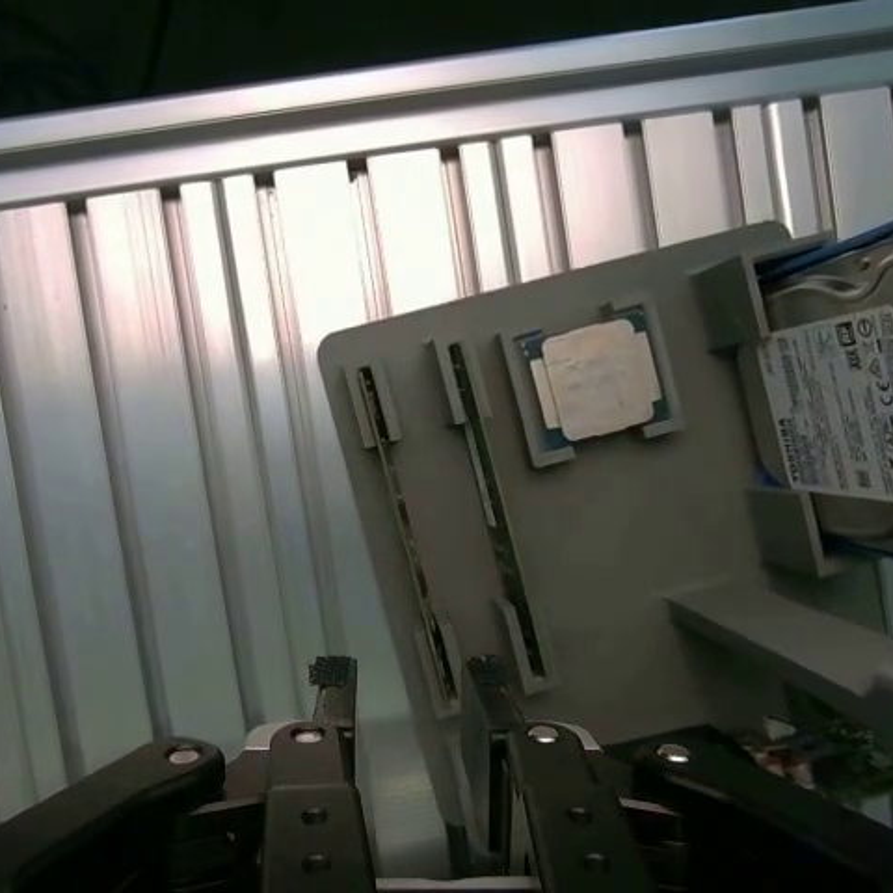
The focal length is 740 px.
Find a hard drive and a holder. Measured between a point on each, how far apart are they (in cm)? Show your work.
Hard drive: at (869, 412), depth ≈ 23.2 cm
Holder: at (618, 560), depth ≈ 30.8 cm
Gap in the image plane ≈ 8.0 cm
Depth gap = 30.8 − 23.2 = 7.6 cm
Distance = √(gap in the image plane² + depth gap²) = √(8.0² + 7.6²) = 11.0 cm
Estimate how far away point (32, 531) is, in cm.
31.2
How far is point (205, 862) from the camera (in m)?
0.096
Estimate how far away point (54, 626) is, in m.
0.312
